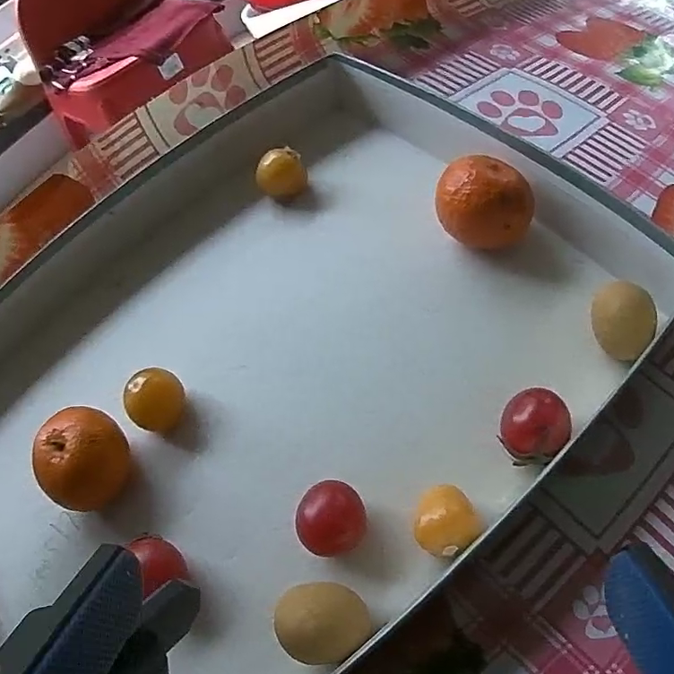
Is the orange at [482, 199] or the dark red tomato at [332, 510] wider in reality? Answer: the orange
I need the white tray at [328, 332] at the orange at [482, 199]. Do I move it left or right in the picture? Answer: right
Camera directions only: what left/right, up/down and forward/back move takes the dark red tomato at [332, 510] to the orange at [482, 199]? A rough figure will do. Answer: 5cm to the right; 11cm up; 3cm forward
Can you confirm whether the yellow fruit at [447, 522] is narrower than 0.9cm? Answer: no
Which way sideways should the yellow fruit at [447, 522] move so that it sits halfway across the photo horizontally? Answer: left
